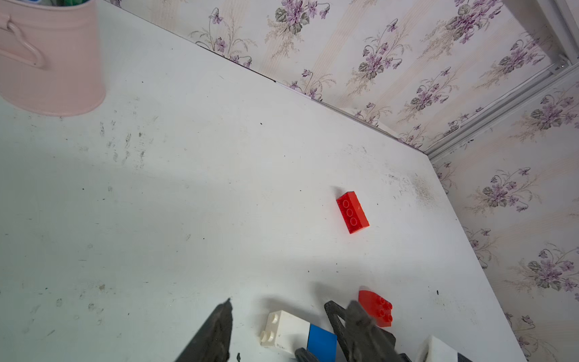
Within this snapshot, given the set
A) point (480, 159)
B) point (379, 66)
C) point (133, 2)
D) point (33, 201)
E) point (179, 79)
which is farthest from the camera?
point (480, 159)

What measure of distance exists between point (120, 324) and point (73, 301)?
0.041 metres

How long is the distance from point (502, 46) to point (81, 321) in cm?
90.0

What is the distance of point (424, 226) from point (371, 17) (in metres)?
0.462

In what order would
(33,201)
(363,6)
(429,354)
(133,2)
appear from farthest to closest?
(363,6)
(133,2)
(33,201)
(429,354)

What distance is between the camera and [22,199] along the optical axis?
0.671 feet

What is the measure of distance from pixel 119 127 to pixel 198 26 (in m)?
0.276

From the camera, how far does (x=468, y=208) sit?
2.395ft

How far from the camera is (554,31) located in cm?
49.4

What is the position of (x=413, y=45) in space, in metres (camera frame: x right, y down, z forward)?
(0.298, -0.302, 0.545)

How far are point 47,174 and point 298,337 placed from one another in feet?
0.976

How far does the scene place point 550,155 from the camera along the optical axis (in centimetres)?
60.0

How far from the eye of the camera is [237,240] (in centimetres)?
28.9

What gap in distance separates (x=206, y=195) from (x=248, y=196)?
5.8 centimetres

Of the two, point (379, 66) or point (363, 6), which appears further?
point (379, 66)

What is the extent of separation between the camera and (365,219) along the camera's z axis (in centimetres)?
39.3

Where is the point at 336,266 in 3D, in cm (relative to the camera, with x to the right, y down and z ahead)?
(7.4, 12.5, 35.1)

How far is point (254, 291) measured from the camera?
0.269 m

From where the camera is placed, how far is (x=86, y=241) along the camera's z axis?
0.212m

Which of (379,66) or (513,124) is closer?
(379,66)

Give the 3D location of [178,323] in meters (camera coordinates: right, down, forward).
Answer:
(-0.108, 0.130, 0.217)

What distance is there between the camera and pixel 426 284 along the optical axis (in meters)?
0.447

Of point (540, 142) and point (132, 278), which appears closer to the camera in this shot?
point (132, 278)
